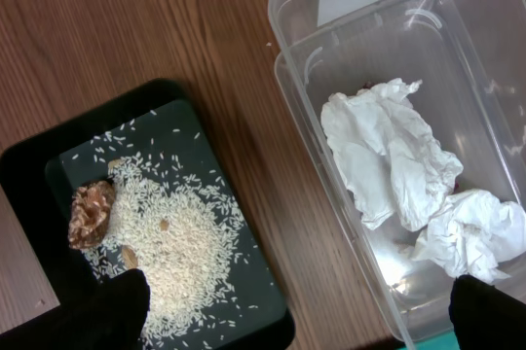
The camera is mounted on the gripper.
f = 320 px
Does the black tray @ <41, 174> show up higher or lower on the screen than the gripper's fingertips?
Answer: higher
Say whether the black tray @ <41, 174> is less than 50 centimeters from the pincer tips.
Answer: yes
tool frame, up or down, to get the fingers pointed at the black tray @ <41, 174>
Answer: down
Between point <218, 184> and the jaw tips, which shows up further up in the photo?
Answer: point <218, 184>
